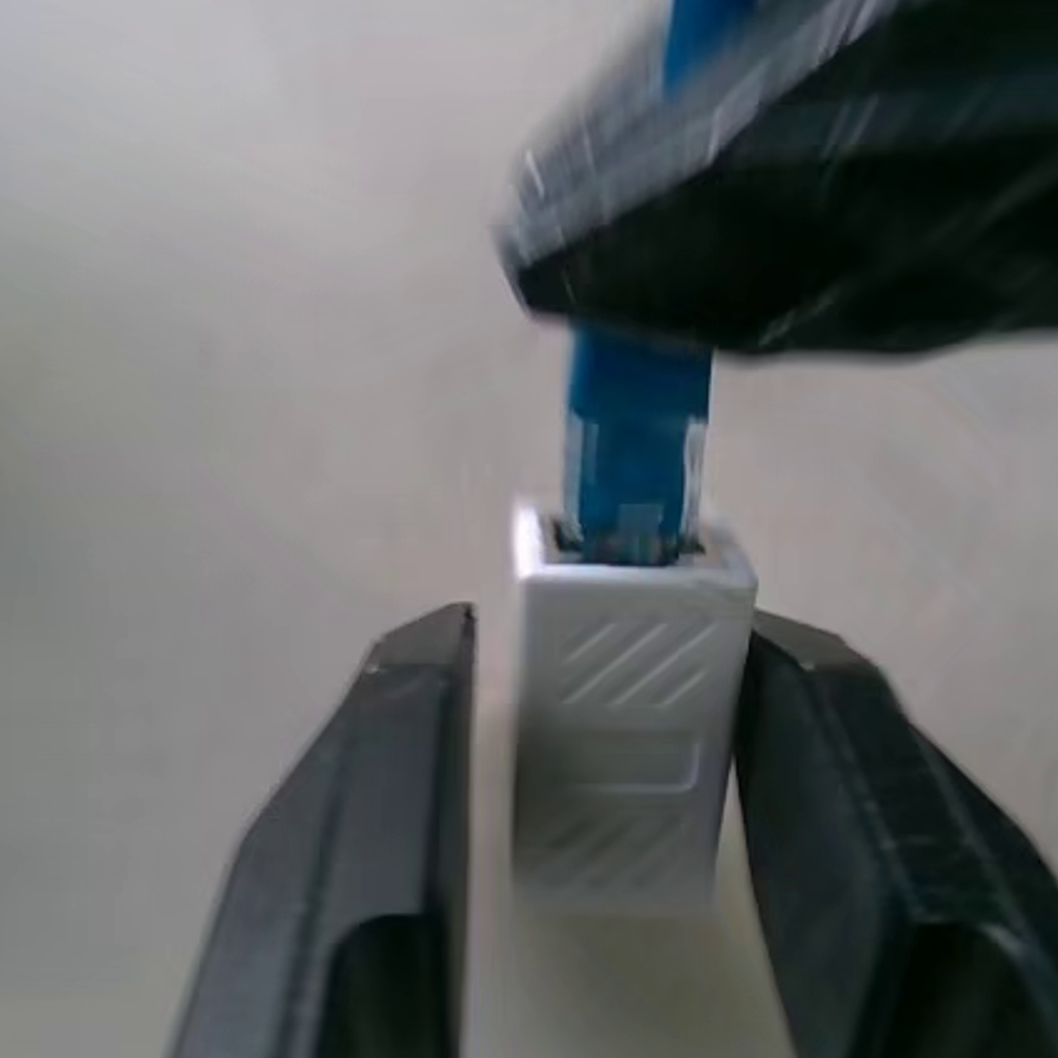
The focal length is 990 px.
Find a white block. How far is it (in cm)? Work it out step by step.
Position in the image: (632, 652)
Edge pixels: (518, 709), (733, 711)
Size in pixels = sqrt((733 - 518)^2 + (711 - 709)^2) = 215 px
True size ≈ 2.0 cm
Distance from the camera = focal length * true size / size in pixels = 990 * 2.0 / 215 = 9.2 cm
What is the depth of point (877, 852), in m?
0.066
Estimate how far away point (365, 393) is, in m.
0.125
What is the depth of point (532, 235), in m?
0.069
